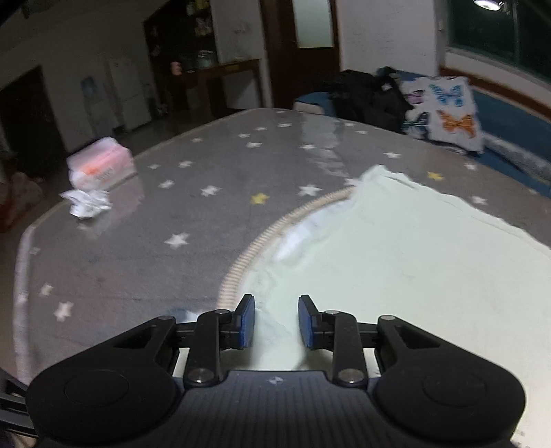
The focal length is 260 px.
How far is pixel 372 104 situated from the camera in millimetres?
1164

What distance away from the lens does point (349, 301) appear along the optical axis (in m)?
0.185

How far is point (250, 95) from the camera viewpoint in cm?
255.0

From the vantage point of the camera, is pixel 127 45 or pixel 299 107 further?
pixel 127 45

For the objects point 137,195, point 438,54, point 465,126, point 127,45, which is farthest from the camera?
point 127,45

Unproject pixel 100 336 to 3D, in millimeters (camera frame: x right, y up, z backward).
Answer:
(-153, -86, -175)

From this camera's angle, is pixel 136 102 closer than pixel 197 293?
No

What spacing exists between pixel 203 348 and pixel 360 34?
215.9 centimetres

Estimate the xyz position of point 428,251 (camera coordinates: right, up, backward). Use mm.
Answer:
(144, -11, -209)

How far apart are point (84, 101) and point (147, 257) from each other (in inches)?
189.76

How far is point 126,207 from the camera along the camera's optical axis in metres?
0.331

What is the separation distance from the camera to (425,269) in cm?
19.4

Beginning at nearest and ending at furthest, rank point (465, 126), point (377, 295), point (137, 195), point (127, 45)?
point (377, 295) → point (137, 195) → point (465, 126) → point (127, 45)

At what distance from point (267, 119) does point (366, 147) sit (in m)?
0.267

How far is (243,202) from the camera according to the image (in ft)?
0.977

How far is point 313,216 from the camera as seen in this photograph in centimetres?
26.7

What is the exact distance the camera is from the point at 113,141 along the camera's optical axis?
0.399 meters

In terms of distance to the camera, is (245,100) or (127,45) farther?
(127,45)

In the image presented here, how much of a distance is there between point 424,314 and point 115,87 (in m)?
4.789

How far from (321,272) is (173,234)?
164mm

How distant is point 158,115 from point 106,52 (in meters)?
1.672

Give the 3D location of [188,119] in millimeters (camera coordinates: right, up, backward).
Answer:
(-1275, 1766, -3351)

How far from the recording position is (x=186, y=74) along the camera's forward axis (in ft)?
6.380
